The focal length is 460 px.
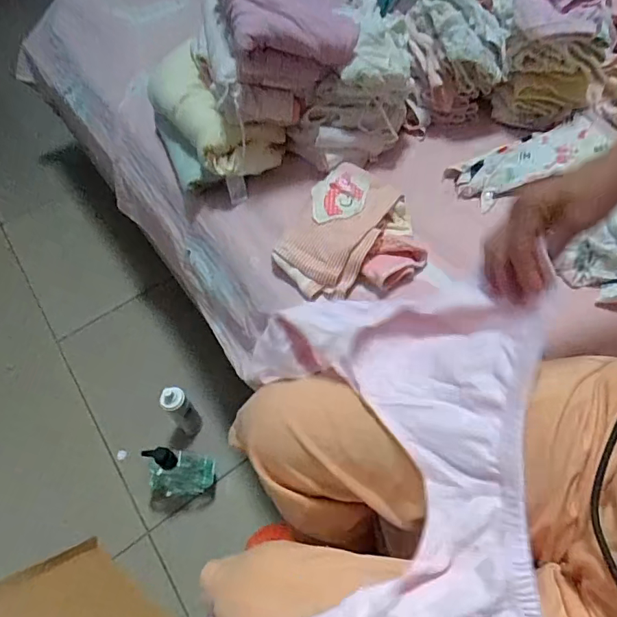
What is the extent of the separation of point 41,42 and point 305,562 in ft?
4.242

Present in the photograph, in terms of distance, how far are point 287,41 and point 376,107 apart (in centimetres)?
15.4

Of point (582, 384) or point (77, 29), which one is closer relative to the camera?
point (582, 384)

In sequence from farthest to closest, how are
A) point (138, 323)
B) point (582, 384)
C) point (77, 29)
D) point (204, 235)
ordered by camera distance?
point (138, 323) → point (77, 29) → point (204, 235) → point (582, 384)

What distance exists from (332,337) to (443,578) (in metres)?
0.206

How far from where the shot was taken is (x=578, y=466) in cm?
35.5

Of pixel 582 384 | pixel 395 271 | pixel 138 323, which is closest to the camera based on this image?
pixel 582 384

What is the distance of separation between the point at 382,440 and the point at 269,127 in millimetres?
453

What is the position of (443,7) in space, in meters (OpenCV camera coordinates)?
(0.188, -0.418, 0.633)

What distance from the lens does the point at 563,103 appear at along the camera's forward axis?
67.6 centimetres

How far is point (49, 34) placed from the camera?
1088 mm

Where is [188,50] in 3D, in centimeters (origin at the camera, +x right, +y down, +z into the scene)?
(-18.7, -40.1, 70.6)

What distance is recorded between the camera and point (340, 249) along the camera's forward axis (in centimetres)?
55.9

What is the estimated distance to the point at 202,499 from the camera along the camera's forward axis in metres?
0.878

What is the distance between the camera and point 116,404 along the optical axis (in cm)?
123.9

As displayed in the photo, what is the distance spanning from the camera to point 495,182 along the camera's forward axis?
611mm

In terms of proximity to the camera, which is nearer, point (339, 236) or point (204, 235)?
point (339, 236)

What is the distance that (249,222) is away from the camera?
0.648 meters

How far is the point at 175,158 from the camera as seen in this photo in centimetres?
72.7

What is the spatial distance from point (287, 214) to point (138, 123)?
42.7 cm

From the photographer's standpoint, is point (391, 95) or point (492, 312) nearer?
point (492, 312)

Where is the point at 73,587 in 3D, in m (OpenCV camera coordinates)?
(-0.203, 0.241, 0.405)

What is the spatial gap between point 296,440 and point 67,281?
1.427m
